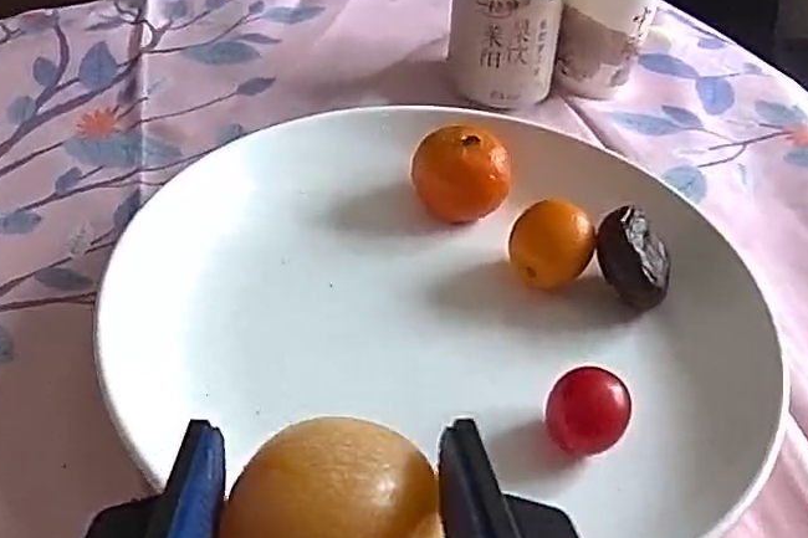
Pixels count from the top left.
If I tell a helper to swap the mandarin @ (461, 174) with the paper cup @ (608, 16), in which direction would they carry the mandarin @ (461, 174) across the image, left or right?
Answer:
right
To get the shiny red cherry tomato @ (586, 410) centred in the shot as soon as possible, should the camera turn right or left?
Answer:
right
If the camera were focused on the paper cup @ (608, 16), would switching to the shiny red cherry tomato @ (586, 410) mean focusing nearer?
Answer:
yes
Would shifting the mandarin @ (461, 174) to the right, in the camera's view, reduce its clearance from the shiny red cherry tomato @ (586, 410)?
Answer:
yes
Which side of the image, right or left, is nearer to the paper cup @ (608, 16)?
Answer:
right
